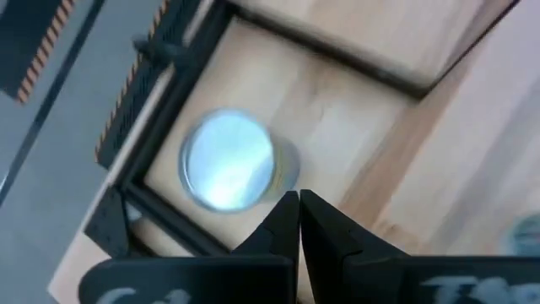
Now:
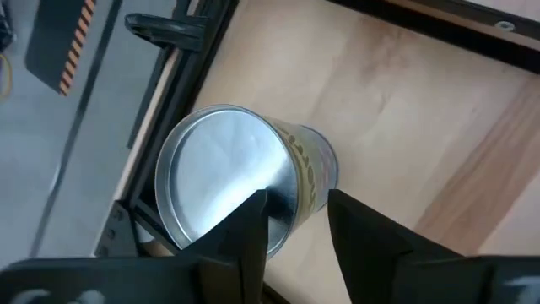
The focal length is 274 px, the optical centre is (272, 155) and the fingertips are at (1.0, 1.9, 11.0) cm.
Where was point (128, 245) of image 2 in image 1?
[118, 222]
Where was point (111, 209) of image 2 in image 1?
[104, 191]
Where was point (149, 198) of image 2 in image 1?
[139, 181]
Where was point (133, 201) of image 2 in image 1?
[125, 185]
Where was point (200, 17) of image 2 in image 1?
[192, 47]
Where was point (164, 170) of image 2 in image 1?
[181, 150]
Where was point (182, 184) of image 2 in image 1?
[194, 161]
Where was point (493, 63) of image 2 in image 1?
[391, 90]
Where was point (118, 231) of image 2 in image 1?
[109, 210]
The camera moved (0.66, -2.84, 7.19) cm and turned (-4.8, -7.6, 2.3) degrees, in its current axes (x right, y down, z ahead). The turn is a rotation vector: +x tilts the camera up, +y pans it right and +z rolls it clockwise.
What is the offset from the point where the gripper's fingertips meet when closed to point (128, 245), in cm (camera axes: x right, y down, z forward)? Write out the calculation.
Same point in image 1: (118, 222)
Lens distortion: small
Without the rotation = (118, 222) rotated by (4.8, 7.6, -2.3) degrees = (167, 200)
Parallax in y = 200 - 245 = -45 px
Pixels from centre = 200 - 155 = 45 px
Depth = (focal length * move down - pixels from centre * move ahead) / parallax = (274 * (-2.84) - 45 * 7.19) / (-45) = (-778.16 - 323.55) / (-45) = -1101.71 / (-45) = 24.5 cm
Right of the camera = (x - centre x) * depth / focal length = (128 - 272) * 24.5 / 274 = -12.9 cm
Down from the camera = (y - centre y) * depth / focal length = (245 - 155) * 24.5 / 274 = 8.0 cm
From the fingertips = (right, down, depth) - fingertips = (-12.9, 8.0, 24.5) - (1.0, 1.9, 11.0) = (-13.9, 6.1, 13.5) cm
Between the fingers? no
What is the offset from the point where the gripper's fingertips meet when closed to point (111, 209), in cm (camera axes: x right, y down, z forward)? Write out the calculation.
Same point in image 1: (104, 191)
Lens distortion: small
Without the rotation = (104, 191) rotated by (4.8, 7.6, -2.3) degrees = (153, 172)
Parallax in x = 153 - 111 = 42 px
Pixels from centre = 153 - 272 = -119 px
Depth = (focal length * move right - pixels from centre * move ahead) / parallax = (274 * 0.66 - (-119) * 7.19) / 42 = (180.84 - (-855.61)) / 42 = 1036.45 / 42 = 24.7 cm
Right of the camera = (x - centre x) * depth / focal length = (111 - 272) * 24.7 / 274 = -14.5 cm
Down from the camera = (y - centre y) * depth / focal length = (209 - 155) * 24.7 / 274 = 4.9 cm
From the fingertips = (right, down, depth) - fingertips = (-14.5, 4.9, 24.7) - (1.0, 1.9, 11.0) = (-15.5, 3.0, 13.7) cm
Between the fingers? no
